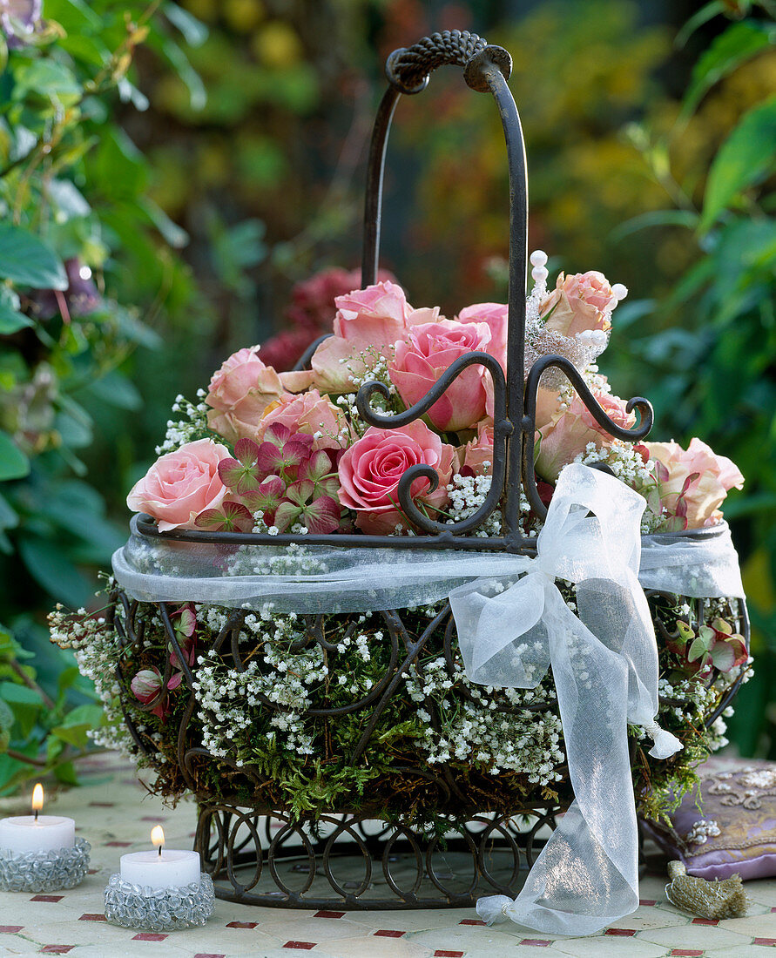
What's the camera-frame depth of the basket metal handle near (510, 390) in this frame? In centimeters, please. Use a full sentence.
From the lens, the basket metal handle near (510, 390) is about 83.8 cm away.

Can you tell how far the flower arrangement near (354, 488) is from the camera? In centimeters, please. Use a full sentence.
The z-distance from the camera to the flower arrangement near (354, 488) is 83.7 cm.

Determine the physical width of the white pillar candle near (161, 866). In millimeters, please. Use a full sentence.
A gripper closing on the white pillar candle near (161, 866) needs an opening of about 38 mm.

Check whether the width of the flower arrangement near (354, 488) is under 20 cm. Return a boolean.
false

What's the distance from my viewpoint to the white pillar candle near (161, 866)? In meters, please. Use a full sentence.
The white pillar candle near (161, 866) has a depth from the camera of 0.840 m.

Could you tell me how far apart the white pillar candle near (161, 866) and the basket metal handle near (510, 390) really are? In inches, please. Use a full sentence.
The white pillar candle near (161, 866) and the basket metal handle near (510, 390) sit about 11.3 in from each other.

